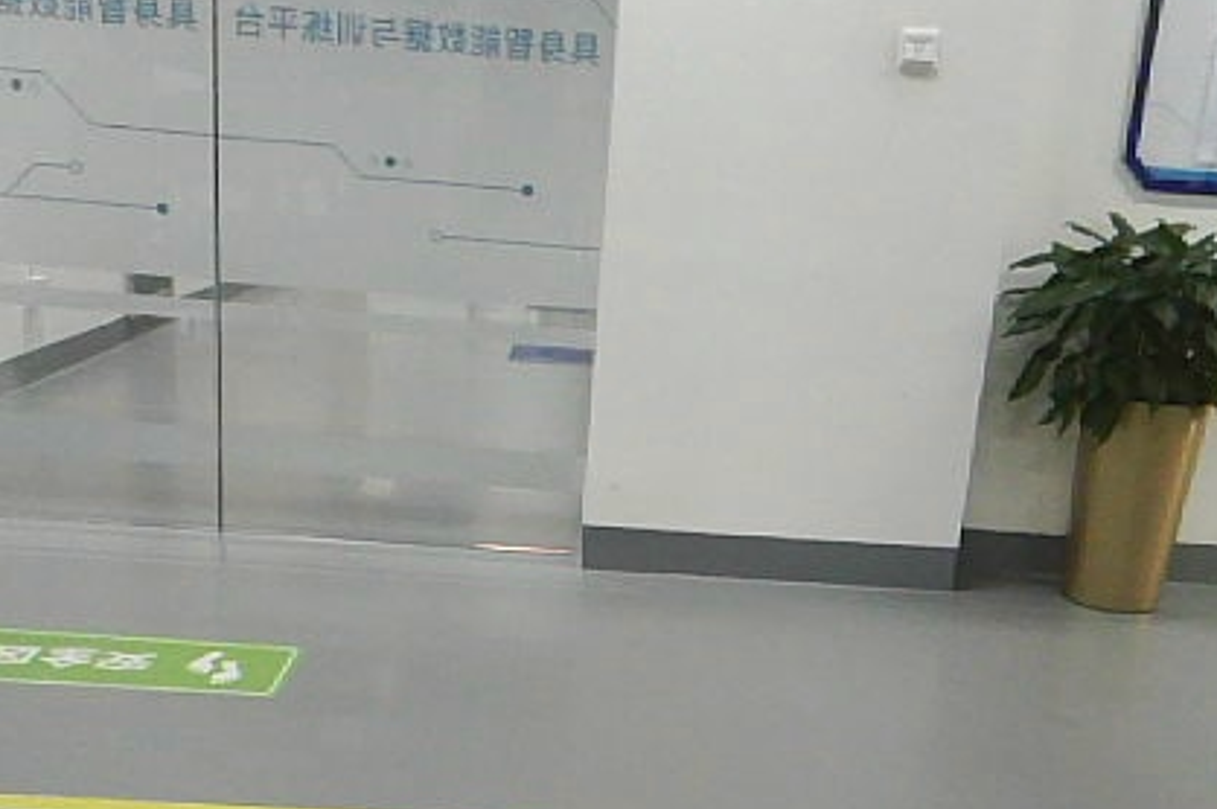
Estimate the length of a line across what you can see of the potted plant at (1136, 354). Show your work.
Physical size ≈ 91.5 cm
Endpoints: (1065, 576), (1179, 224)
Size in the image = √((1179 - 1065)² + (576 - 224)²) = 370 px
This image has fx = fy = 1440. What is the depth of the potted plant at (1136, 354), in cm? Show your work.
Depth = focal length × physical size / size in the image = 1440 × 91.5 / 370 = 356.1 cm
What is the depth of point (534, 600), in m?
3.366
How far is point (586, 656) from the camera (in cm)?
302.5
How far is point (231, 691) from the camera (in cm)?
268.1
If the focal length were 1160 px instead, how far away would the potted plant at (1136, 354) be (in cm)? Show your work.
Depth = focal length × physical size / size in the image = 1160 × 91.5 / 370 = 286.9 cm
